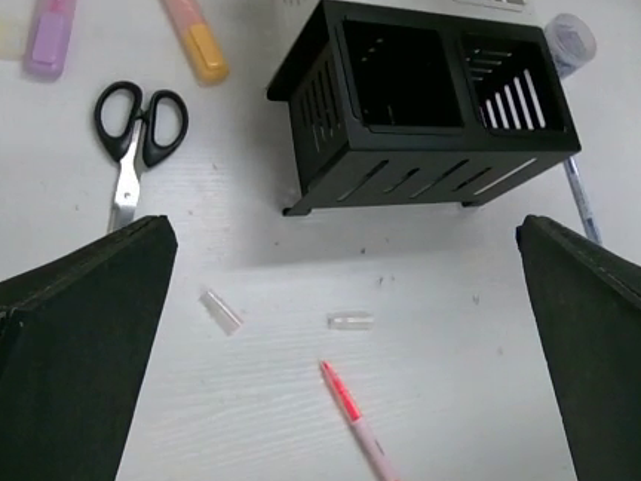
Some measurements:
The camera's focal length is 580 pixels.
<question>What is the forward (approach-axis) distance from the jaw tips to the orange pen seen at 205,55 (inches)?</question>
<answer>about 10.4 in</answer>
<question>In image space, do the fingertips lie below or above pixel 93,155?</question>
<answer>below</answer>
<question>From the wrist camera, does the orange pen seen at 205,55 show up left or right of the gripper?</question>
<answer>left</answer>
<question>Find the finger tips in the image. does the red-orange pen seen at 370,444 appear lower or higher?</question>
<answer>lower</answer>
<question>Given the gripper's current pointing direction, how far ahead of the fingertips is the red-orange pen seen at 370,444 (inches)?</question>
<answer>about 0.8 in</answer>
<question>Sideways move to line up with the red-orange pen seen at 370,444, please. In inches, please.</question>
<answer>0.3 in to the right</answer>
